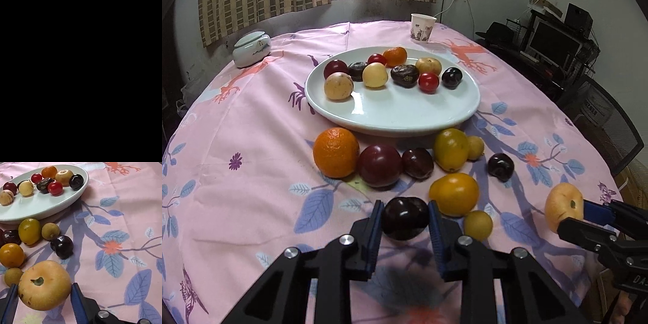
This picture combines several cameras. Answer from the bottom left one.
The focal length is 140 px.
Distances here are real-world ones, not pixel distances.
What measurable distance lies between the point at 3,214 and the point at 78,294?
27.5 centimetres

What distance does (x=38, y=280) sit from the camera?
108 millimetres

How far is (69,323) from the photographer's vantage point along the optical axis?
0.136m

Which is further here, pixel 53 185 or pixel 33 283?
pixel 53 185

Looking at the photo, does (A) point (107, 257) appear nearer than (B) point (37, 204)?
Yes

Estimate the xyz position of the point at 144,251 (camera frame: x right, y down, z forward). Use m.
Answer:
(0.088, 0.010, 0.183)

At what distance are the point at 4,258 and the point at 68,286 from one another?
0.115m

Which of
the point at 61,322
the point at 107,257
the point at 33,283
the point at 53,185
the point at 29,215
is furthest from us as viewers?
the point at 53,185

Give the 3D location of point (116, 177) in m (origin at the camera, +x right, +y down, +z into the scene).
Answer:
(0.098, -0.162, 0.331)

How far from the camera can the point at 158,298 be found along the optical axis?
140mm

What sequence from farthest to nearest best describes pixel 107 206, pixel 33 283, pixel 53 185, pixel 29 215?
pixel 53 185, pixel 107 206, pixel 29 215, pixel 33 283

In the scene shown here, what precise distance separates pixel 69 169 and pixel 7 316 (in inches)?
14.69

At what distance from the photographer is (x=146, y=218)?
0.225 meters

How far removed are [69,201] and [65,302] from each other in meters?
0.162

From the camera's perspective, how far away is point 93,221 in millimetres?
242

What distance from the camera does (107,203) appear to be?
0.260 meters

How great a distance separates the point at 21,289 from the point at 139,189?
0.943 ft

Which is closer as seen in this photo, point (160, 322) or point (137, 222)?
point (160, 322)

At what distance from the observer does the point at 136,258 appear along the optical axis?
0.178 meters

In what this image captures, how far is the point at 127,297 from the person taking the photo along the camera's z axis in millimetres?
147

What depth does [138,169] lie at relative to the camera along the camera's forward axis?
0.346 metres

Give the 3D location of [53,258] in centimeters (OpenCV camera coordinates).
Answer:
(-3.8, 2.2, 20.2)

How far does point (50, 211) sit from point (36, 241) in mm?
56
